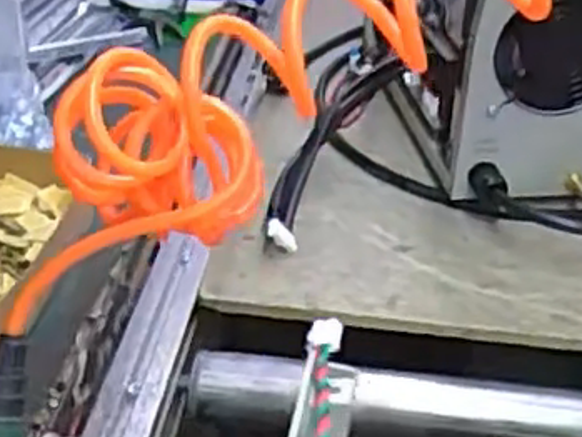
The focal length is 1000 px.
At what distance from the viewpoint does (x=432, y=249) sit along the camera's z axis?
786 mm

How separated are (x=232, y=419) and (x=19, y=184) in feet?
0.807

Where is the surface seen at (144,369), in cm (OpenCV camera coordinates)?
(-9.7, 9.9, 67.2)

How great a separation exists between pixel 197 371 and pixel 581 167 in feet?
1.186

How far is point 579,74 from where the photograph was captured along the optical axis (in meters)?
0.812

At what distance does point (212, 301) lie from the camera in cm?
72.7

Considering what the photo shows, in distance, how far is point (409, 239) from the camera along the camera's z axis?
79.7 centimetres

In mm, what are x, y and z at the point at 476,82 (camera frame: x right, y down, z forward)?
(144, -107, 773)

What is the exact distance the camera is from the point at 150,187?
1.649 feet

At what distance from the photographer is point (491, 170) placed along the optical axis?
0.810 meters

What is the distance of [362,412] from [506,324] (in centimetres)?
12.6

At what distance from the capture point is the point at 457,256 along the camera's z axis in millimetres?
779

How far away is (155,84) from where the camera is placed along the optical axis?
1.616ft

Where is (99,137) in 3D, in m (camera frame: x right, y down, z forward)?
(-0.092, -0.039, 0.474)

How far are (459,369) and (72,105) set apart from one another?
0.351 m

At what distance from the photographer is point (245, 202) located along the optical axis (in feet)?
1.749
